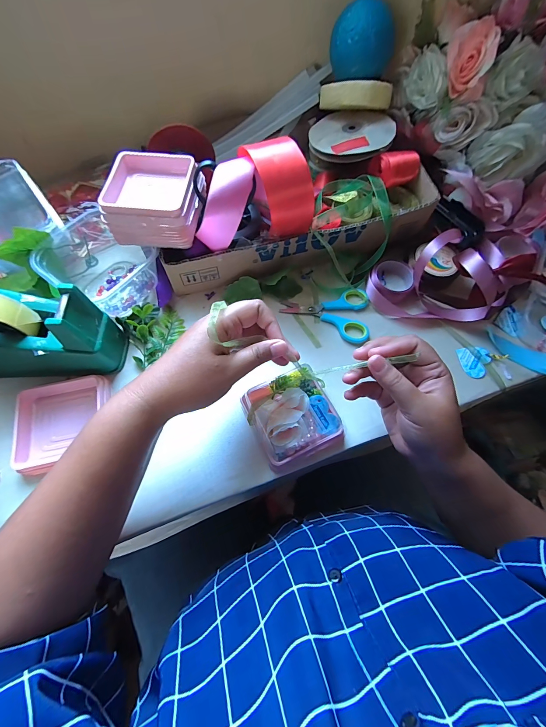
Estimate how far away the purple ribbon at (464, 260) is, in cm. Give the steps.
Edges: (366, 291), (505, 291)
Real size ~ 17.5 cm
Apparent size = 505 - 366 = 139 px
Focal length ~ 300 px
Depth = focal length * real size / apparent size = 300 * 17.5 / 139 = 37.8 cm
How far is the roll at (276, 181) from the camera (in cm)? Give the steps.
Edges: (264, 140), (299, 235)
Real size ~ 11.1 cm
Apparent size = sqrt((299 - 264)**2 + (235 - 140)**2) = 101 px
Depth = focal length * real size / apparent size = 300 * 11.1 / 101 = 33.0 cm
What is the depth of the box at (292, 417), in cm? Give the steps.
Edges: (274, 378), (311, 453)
Real size ~ 8.9 cm
Apparent size = sqrt((311 - 274)**2 + (453 - 378)**2) = 84 px
Depth = focal length * real size / apparent size = 300 * 8.9 / 84 = 31.8 cm
